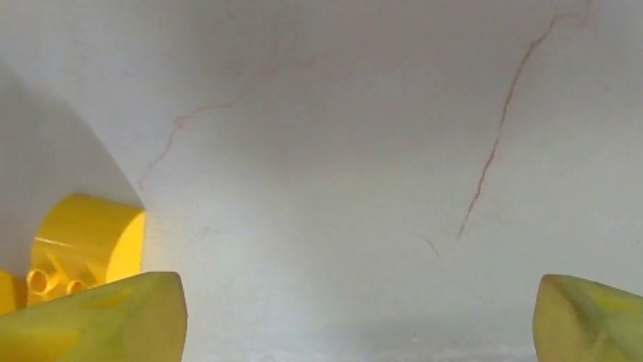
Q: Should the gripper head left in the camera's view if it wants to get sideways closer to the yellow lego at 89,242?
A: yes
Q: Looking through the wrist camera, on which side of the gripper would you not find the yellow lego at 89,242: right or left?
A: right
